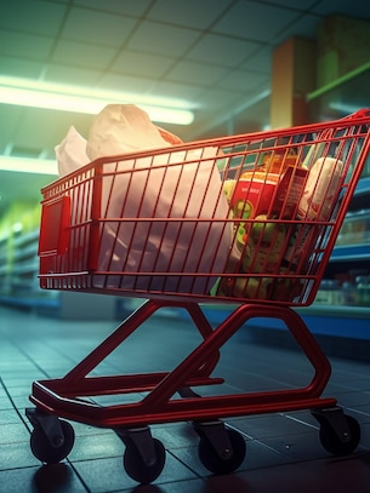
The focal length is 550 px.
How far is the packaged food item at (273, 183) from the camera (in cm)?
141.8
